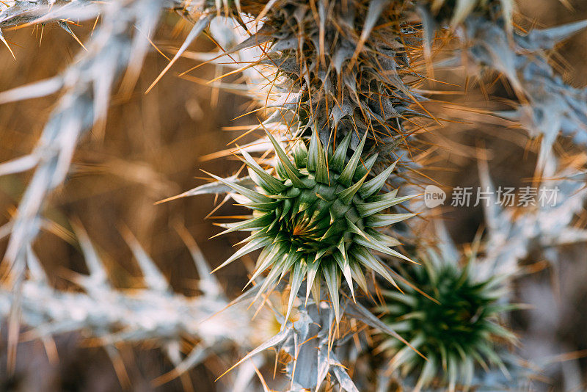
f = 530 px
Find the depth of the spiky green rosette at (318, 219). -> 13.5cm
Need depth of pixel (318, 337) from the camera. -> 15.7cm
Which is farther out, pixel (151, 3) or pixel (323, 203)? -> pixel (323, 203)
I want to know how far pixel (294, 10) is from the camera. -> 13.0cm
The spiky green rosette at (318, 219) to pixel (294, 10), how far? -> 5.2cm
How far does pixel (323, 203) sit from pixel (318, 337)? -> 4.5cm
